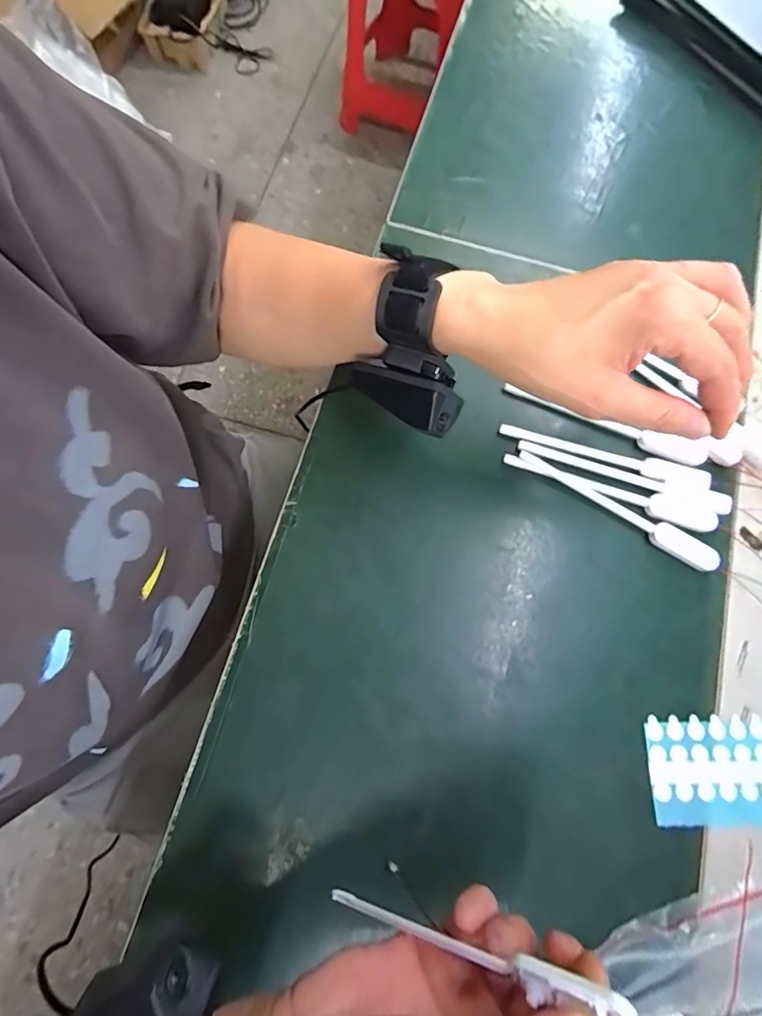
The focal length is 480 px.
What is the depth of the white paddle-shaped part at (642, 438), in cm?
34.5
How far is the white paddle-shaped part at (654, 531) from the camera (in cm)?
33.1
